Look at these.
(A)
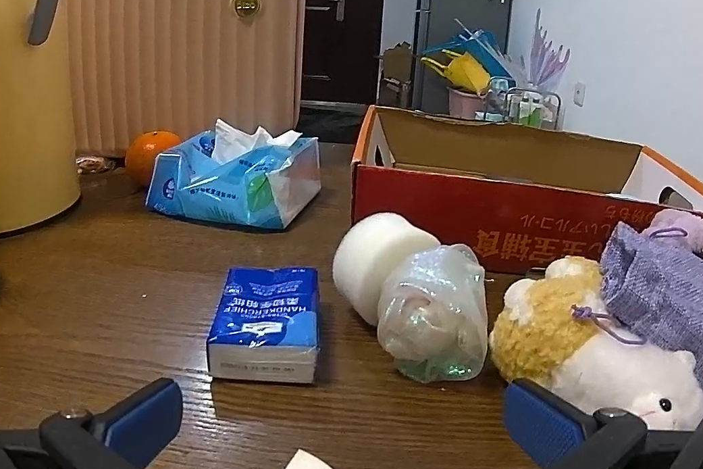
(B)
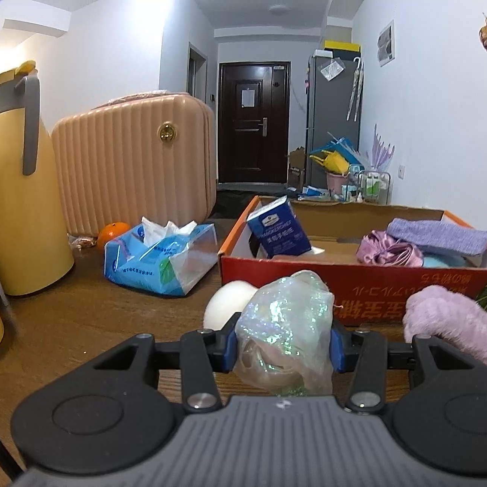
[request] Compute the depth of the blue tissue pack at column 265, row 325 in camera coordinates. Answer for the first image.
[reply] 24.1 centimetres
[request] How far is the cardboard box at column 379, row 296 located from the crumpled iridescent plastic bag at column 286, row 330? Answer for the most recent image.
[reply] 15.2 centimetres
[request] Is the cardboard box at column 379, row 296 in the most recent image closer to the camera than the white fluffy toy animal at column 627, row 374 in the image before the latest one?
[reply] No
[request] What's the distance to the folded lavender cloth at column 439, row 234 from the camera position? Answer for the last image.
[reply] 31.0 centimetres
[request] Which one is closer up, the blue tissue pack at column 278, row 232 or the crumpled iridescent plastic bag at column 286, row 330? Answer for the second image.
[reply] The crumpled iridescent plastic bag
